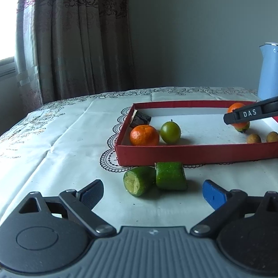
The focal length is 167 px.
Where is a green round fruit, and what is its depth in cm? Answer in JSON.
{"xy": [170, 132], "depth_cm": 25.6}
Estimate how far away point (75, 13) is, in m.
0.636
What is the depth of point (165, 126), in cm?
26.0
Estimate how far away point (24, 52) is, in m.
0.525
